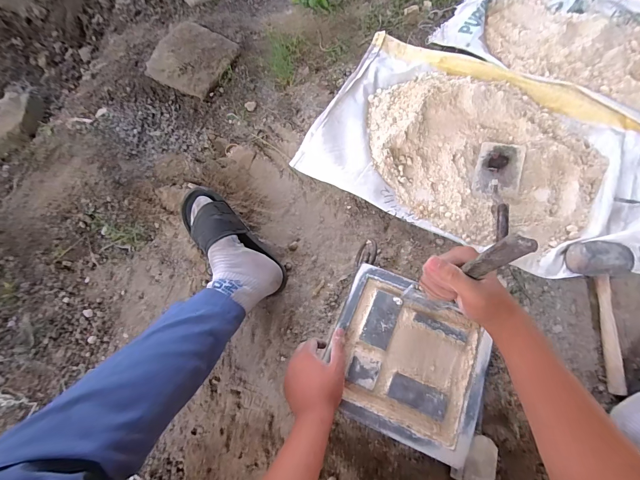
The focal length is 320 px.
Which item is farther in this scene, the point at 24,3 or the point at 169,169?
the point at 24,3

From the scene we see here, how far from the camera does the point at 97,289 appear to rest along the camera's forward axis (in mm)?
710

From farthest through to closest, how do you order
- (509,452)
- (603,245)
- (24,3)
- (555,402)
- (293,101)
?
(24,3), (293,101), (603,245), (509,452), (555,402)

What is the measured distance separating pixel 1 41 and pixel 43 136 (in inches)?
30.47

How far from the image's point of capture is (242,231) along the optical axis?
67.8 centimetres

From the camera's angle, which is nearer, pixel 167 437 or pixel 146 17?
pixel 167 437

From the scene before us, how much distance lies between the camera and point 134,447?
15.65 inches

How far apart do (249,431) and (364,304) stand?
0.33 meters

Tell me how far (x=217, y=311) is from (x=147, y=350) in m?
0.12

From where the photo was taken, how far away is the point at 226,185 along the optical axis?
79.3 centimetres

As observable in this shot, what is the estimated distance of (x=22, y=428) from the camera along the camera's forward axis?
353 mm

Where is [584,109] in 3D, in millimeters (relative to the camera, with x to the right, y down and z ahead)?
(677, -334, 812)

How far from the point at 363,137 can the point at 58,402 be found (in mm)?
735

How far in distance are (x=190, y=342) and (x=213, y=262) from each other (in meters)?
0.18

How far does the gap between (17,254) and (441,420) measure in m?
0.92

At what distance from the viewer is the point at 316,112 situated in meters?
0.86

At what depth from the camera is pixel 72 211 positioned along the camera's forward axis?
0.76m

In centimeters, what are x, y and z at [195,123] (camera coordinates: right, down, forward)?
(-32.9, -30.9, 84.1)

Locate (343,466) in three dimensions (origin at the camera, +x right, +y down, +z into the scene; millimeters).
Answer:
(41, 398, 559)

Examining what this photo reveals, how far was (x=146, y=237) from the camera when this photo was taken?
75.0cm

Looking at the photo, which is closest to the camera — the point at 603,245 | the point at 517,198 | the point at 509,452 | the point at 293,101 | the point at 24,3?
the point at 509,452

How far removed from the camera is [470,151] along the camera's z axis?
0.78 meters

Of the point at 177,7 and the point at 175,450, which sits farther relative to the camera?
the point at 177,7
